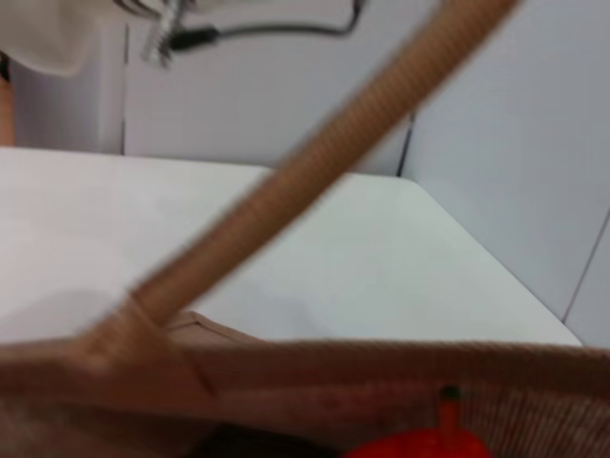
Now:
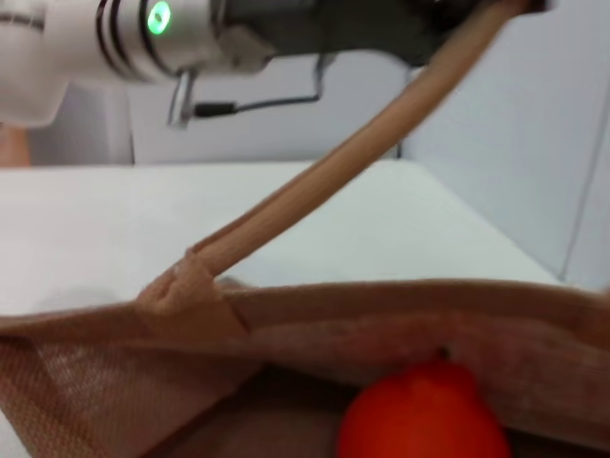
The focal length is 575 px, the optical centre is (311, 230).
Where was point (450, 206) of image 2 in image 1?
[451, 232]
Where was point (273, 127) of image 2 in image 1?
[272, 130]
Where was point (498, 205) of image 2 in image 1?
[503, 237]
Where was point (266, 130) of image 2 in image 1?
[265, 133]
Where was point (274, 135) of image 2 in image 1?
[273, 140]
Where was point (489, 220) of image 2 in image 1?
[492, 252]
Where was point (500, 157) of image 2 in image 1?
[512, 187]
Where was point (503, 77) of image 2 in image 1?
[524, 104]
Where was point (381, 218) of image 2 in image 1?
[379, 237]
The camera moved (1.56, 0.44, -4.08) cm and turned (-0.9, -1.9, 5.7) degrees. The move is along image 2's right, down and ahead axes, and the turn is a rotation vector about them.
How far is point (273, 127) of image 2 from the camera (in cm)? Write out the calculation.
Match in image 1: (272, 130)
Lens distortion: small
Corrected for the turn = (272, 130) rotated by (0.9, 1.9, -5.7) degrees = (281, 124)
Parallax in x = 281 − 273 = 8 px, too small to triangulate
Depth by eye ≈ 84.9 cm
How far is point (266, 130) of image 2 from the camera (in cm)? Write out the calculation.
Match in image 1: (265, 133)
Lens distortion: small
Corrected for the turn = (265, 133) rotated by (0.9, 1.9, -5.7) degrees = (274, 128)
Parallax in x = 274 − 266 = 8 px, too small to triangulate
Depth by eye ≈ 84.8 cm
